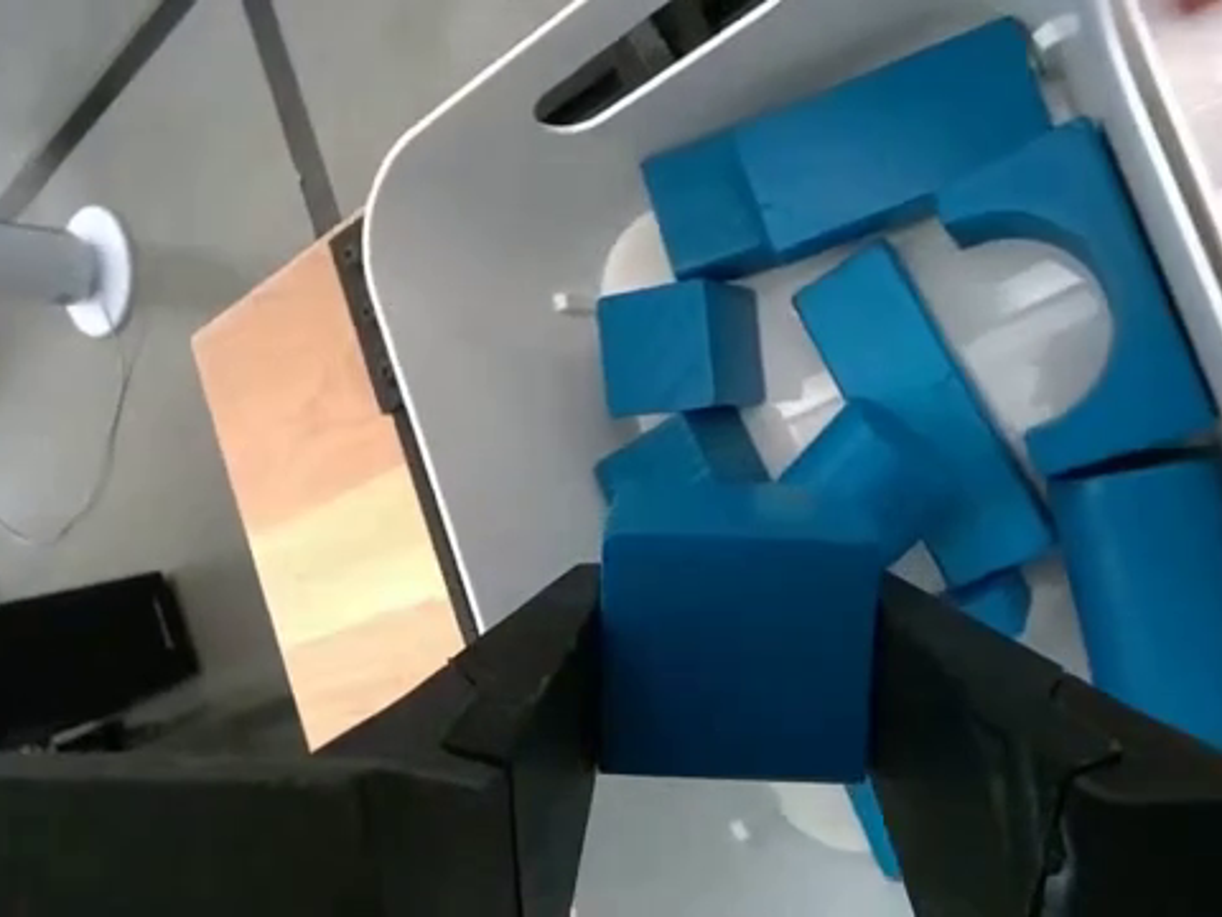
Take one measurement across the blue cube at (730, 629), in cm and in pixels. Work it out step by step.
Real size ≈ 2.9 cm
Edge pixels: (601, 624), (871, 636)
Size in the image = √((871 − 601)² + (636 − 624)²) = 270 px
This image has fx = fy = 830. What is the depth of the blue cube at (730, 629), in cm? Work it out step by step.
Distance from the camera = focal length × real size / size in the image = 830 × 2.9 / 270 = 8.9 cm
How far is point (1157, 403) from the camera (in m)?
0.14
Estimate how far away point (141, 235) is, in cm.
179.7
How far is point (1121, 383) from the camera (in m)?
0.15
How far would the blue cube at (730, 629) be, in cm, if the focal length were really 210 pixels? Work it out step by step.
Distance from the camera = focal length × real size / size in the image = 210 × 2.9 / 270 = 2.3 cm
